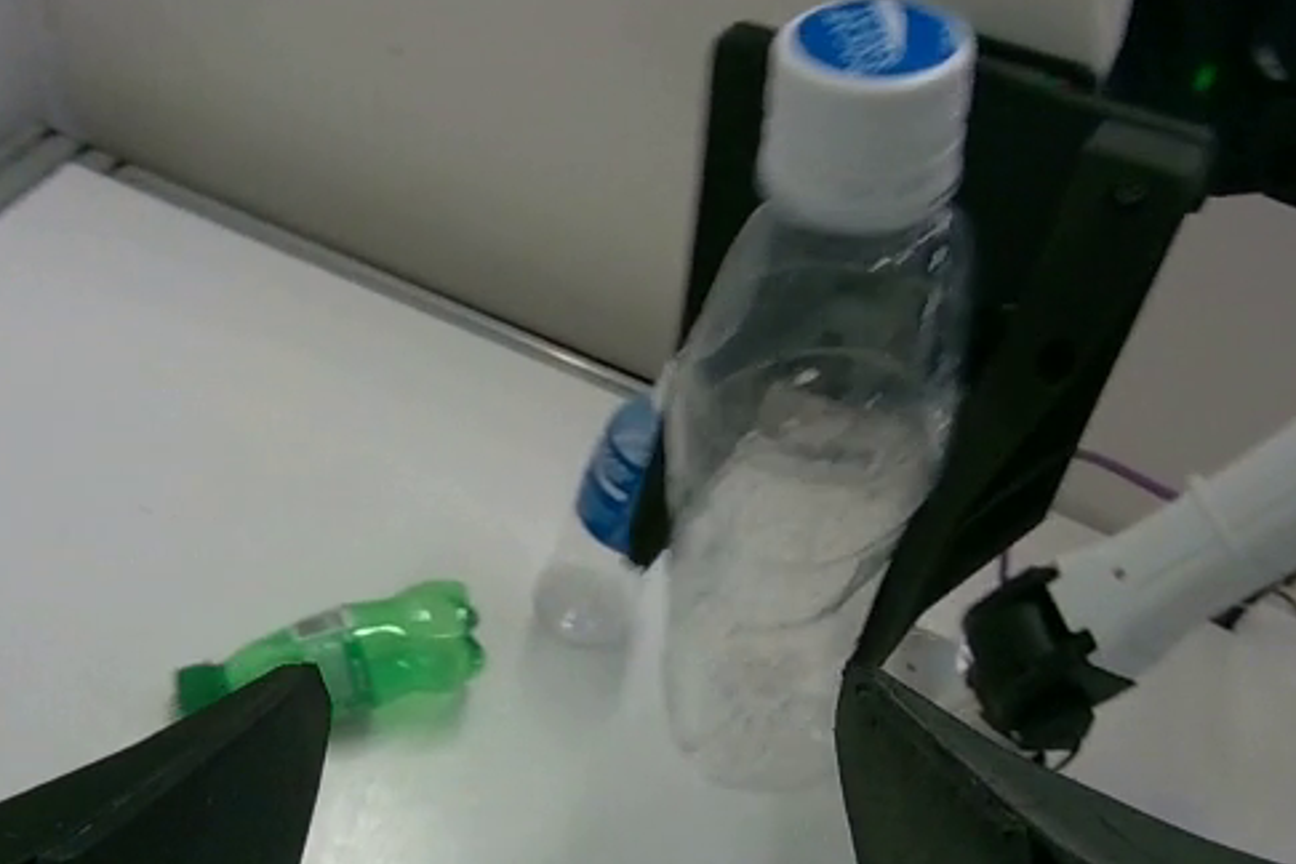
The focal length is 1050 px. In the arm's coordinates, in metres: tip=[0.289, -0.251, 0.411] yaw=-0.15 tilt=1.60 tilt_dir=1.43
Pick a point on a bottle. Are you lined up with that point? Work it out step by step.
Bottle: at (809, 481)
Going straight down, the gripper lands: below the image
Gap right in the image ≈ 0.043 m
Gap up in the image ≈ 0.054 m
Image right, in the arm's axes = (cos(yaw), sin(yaw)) = (cos(-0.15), sin(-0.15)) = (0.989, -0.149)
Image up, in the arm's axes = (-sin(yaw), cos(yaw)) = (0.149, 0.989)
Move = gap right × image right + gap up × image up = 0.043 × (0.989, -0.149) + 0.054 × (0.149, 0.989) = (0.051, 0.047) m
Target = tip + move = (0.289, -0.251) + (0.051, 0.047) = (0.340, -0.204) m
Distance to move = √(0.051² + 0.047²) = 0.069 m
Lined up (within 0.02 m)? 0.069 ≥ 0.02, so no
